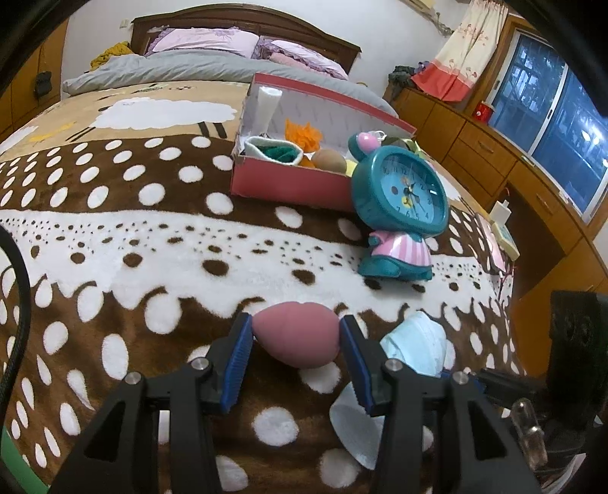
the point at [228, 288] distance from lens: 0.15 metres
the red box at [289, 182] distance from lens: 0.21 metres
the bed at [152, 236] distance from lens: 0.16 metres
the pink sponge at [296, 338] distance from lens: 0.11 metres
